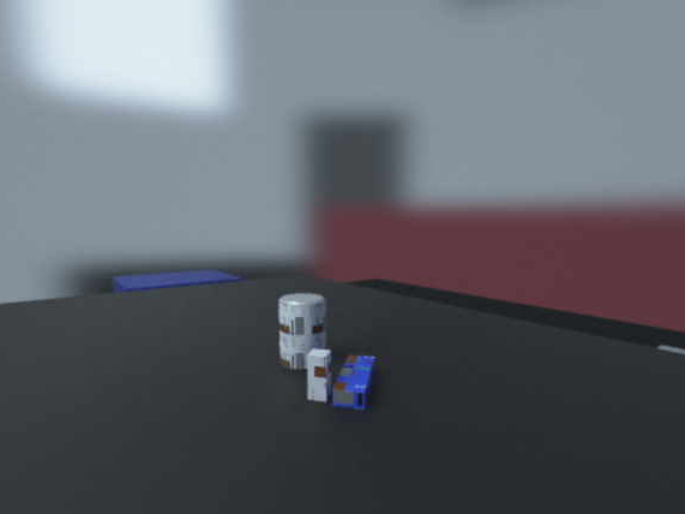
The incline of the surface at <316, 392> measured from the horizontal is 90 deg.
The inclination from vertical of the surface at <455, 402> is 90 deg.
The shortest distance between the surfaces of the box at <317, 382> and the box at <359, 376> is 0.009 metres.
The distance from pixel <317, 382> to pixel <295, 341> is 0.104 metres.
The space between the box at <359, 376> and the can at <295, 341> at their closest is 0.041 metres.
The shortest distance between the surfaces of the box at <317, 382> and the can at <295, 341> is 0.070 metres.
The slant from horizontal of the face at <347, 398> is 89 deg.
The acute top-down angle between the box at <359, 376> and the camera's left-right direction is 79 deg.
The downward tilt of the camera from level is 5 deg.
